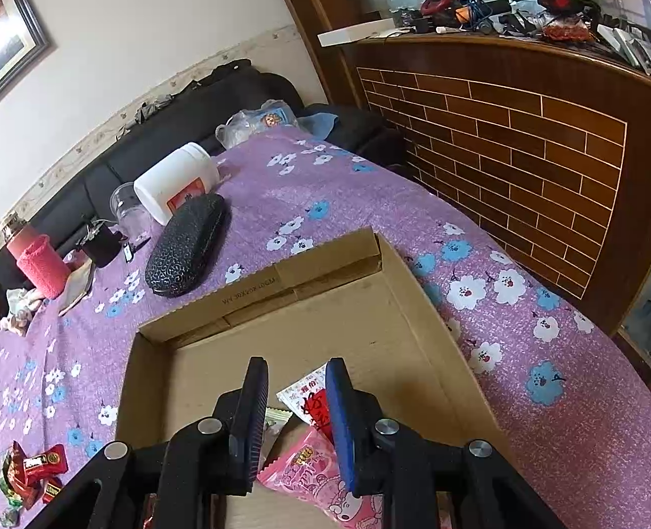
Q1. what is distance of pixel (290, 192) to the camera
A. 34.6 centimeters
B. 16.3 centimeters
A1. A

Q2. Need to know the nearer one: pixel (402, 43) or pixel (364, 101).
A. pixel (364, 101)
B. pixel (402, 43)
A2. B

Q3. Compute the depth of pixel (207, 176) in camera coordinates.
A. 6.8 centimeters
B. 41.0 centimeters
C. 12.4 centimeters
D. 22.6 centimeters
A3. B

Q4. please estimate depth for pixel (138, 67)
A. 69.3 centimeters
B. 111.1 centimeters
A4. B

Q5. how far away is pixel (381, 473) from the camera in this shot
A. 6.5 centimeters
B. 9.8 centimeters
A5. A

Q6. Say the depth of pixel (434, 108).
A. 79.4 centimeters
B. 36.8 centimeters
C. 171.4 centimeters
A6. A

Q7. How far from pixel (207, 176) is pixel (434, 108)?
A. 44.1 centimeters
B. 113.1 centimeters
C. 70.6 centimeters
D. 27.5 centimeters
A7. C

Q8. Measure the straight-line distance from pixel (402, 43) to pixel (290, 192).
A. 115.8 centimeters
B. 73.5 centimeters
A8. B

